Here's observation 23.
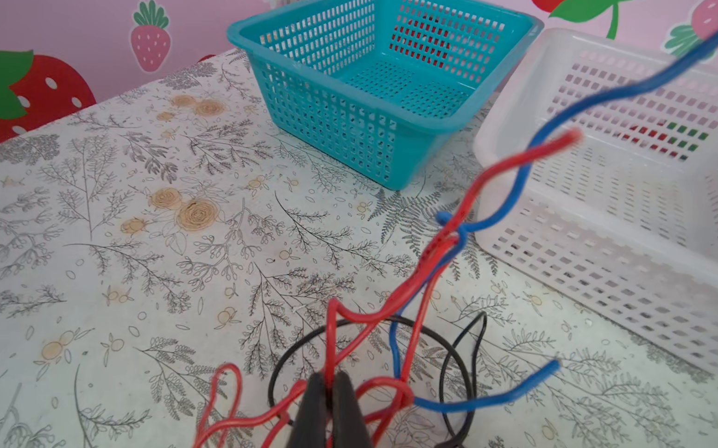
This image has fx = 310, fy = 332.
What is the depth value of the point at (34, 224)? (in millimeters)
Around 253 mm.

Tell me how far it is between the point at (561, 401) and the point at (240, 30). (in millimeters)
Close to 413 mm.

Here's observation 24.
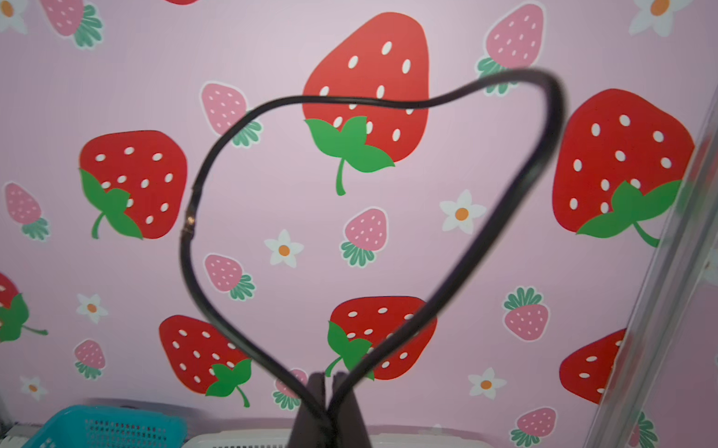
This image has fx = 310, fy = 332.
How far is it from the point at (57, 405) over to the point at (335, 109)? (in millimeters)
It's about 816 mm.

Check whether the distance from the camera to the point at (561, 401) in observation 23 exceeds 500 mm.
No

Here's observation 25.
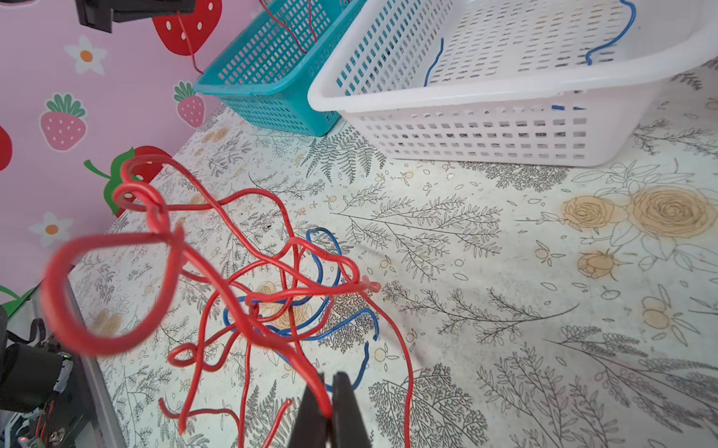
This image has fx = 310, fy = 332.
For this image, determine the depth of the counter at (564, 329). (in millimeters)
Around 207 mm.

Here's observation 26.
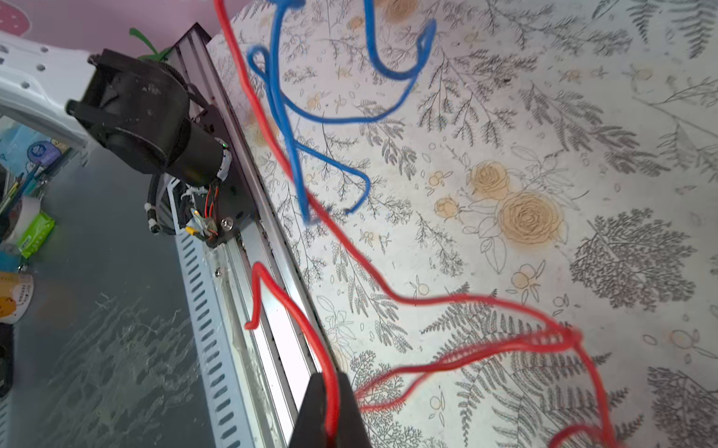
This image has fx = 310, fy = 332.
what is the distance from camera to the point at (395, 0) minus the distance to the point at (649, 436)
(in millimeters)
It's 169 mm farther away.

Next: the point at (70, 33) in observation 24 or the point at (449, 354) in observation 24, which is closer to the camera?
The point at (70, 33) in observation 24 is closest.

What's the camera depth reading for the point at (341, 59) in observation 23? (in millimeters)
I'd say 477 mm.

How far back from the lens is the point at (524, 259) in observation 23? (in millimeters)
The depth is 278 mm.

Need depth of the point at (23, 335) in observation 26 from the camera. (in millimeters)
430 mm or so.

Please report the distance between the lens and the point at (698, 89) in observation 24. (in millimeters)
409 mm or so.

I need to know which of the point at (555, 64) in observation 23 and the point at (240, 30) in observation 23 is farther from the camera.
The point at (555, 64) in observation 23, it's more distant.

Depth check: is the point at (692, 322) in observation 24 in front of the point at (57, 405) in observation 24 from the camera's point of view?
Yes

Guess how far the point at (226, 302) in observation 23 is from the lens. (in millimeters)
That's 239 mm.

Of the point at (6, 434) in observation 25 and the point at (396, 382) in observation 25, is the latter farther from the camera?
No

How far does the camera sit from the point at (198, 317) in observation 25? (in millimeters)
Estimated at 337 mm.

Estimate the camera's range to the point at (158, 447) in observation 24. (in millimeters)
I'd estimate 555 mm.

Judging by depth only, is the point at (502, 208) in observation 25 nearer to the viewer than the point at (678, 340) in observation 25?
No

